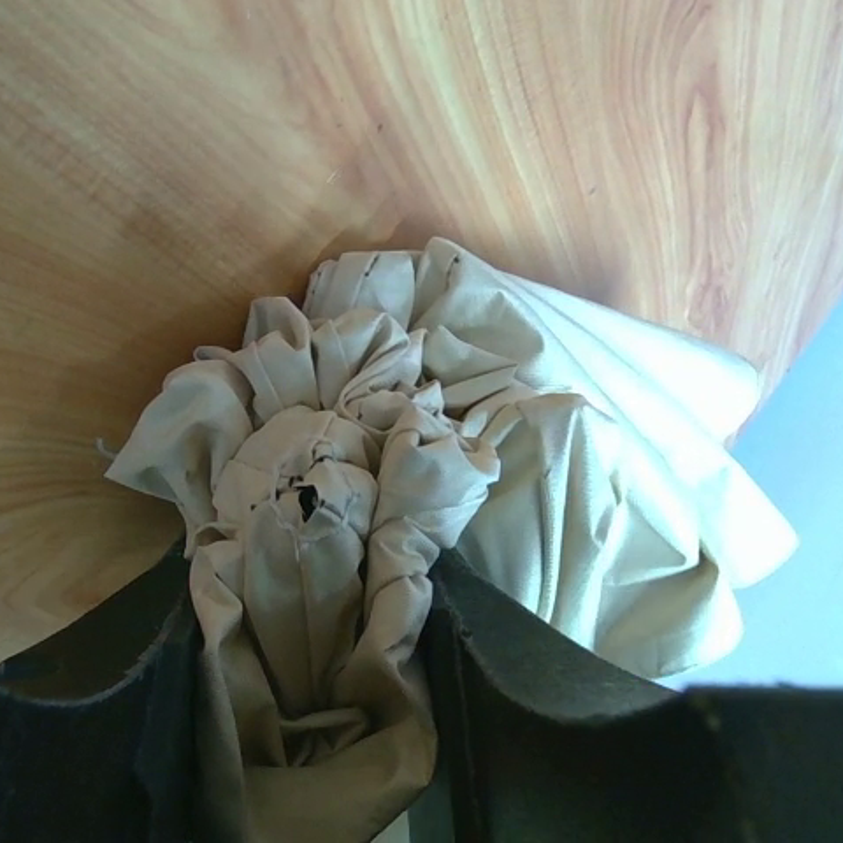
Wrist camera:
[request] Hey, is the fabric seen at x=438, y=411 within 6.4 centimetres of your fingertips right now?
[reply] yep
